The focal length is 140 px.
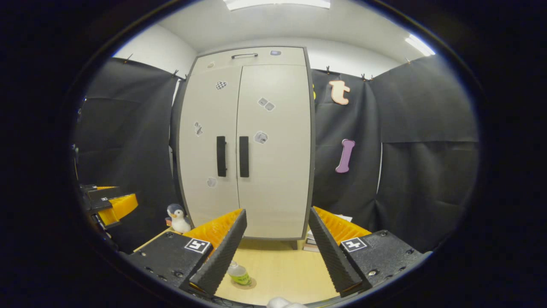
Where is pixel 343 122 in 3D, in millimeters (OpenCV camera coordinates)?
(556, -310, 966)

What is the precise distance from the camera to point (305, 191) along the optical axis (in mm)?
465

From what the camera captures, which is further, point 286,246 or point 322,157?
point 322,157

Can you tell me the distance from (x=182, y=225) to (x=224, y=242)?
31.03 inches

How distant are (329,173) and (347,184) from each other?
0.652 feet

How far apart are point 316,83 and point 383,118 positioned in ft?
2.174

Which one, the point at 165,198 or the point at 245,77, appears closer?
the point at 245,77

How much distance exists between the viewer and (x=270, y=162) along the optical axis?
447 mm

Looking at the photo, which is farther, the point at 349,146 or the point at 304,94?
the point at 349,146

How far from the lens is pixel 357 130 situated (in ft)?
3.139

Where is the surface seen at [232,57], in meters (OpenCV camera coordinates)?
(-0.171, -0.466, 0.402)

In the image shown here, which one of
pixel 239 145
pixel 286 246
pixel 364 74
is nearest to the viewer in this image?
pixel 239 145

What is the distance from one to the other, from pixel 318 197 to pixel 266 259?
2.317 ft

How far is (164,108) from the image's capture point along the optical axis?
81.7 cm

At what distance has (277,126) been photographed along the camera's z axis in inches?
17.10

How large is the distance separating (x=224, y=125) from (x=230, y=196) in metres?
0.282

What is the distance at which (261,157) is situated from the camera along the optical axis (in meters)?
0.444

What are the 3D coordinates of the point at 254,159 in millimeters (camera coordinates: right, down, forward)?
(-63, 8, 444)

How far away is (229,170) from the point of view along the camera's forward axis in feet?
1.467

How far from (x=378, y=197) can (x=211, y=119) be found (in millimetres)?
1379

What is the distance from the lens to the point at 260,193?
459 mm

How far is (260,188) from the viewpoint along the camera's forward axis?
456mm

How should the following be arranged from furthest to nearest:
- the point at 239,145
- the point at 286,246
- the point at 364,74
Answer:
the point at 364,74, the point at 286,246, the point at 239,145
